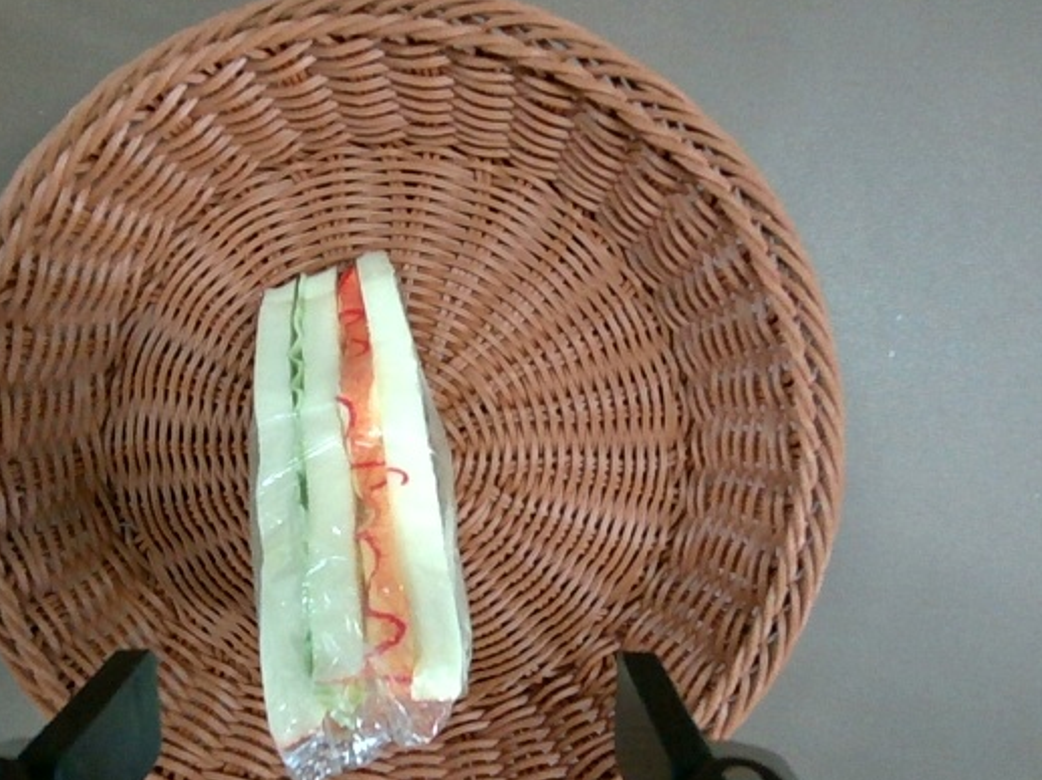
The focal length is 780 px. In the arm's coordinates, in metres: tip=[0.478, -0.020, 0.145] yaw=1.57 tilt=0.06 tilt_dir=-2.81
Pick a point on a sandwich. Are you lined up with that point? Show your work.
Sandwich: at (355, 506)
Spot straight below the gripper: (404, 610)
Offset right in the image ≈ -0.014 m
Offset up in the image ≈ 0.023 m
Image right, in the arm's axes = (cos(yaw), sin(yaw)) = (cos(1.57), sin(1.57)) = (0.001, 1.000)
Image up, in the arm's axes = (-sin(yaw), cos(yaw)) = (-1.000, 0.001)
Move = offset right × image right + offset up × image up = -0.014 × (0.001, 1.000) + 0.023 × (-1.000, 0.001) = (-0.023, -0.014) m
New position = tip + move = (0.478, -0.020) + (-0.023, -0.014) = (0.455, -0.034) m
Distance to move = √((-0.023)² + (-0.014)²) = 0.027 m
Lined up (within 0.02 m)? 0.027 ≥ 0.02, so no
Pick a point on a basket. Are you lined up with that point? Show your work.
Basket: at (647, 387)
Spot straight below the gripper: (404, 610)
Offset right in the image ≈ 0.083 m
Offset up in the image ≈ 0.048 m
Image right, in the arm's axes = (cos(yaw), sin(yaw)) = (cos(1.57), sin(1.57)) = (0.001, 1.000)
Image up, in the arm's axes = (-sin(yaw), cos(yaw)) = (-1.000, 0.001)
Move = offset right × image right + offset up × image up = 0.083 × (0.001, 1.000) + 0.048 × (-1.000, 0.001) = (-0.048, 0.083) m
New position = tip + move = (0.478, -0.020) + (-0.048, 0.083) = (0.430, 0.063) m
Distance to move = √((-0.048)² + 0.083²) = 0.096 m
Lined up (within 0.02 m)? 0.096 ≥ 0.02, so no
